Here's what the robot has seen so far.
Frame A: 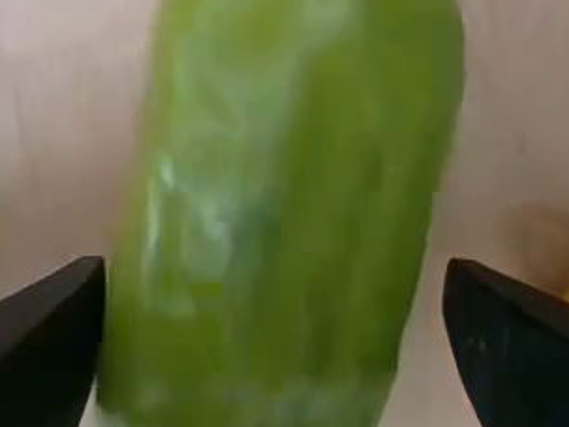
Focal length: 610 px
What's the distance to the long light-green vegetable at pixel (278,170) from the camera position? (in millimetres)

The photo places the long light-green vegetable at pixel (278,170) at a depth of 79 mm.

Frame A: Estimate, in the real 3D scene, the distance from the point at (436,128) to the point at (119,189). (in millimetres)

The 3D distance between the point at (436,128) and the point at (119,189) comes to 66 mm.

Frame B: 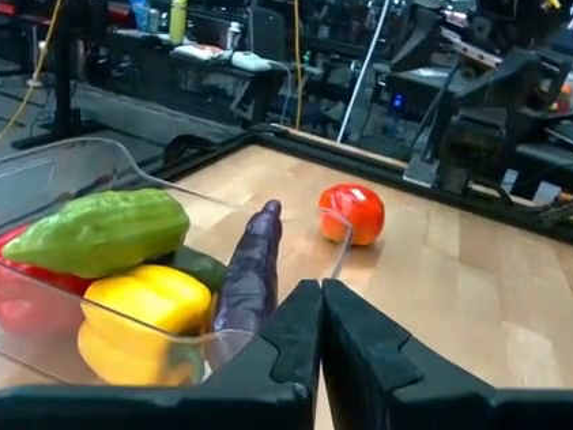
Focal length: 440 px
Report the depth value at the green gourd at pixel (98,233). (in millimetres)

The camera is separated from the green gourd at pixel (98,233) by 251 mm.

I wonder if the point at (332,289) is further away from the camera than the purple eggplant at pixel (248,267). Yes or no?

no

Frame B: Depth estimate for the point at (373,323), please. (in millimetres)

Along the camera's viewing axis, the point at (373,323) is 80 mm out.

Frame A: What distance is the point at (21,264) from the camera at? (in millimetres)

The distance between the lens and the point at (21,264) is 122 mm.

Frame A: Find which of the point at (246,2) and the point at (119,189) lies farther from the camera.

Ranking the point at (246,2) and the point at (119,189) by depth, the farther comes out as the point at (119,189).

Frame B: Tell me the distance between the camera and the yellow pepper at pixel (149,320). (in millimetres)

The yellow pepper at pixel (149,320) sits 247 mm from the camera.

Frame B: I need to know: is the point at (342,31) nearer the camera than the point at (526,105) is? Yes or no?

no

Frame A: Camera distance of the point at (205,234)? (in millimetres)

The estimated depth of the point at (205,234) from the camera is 81 mm.

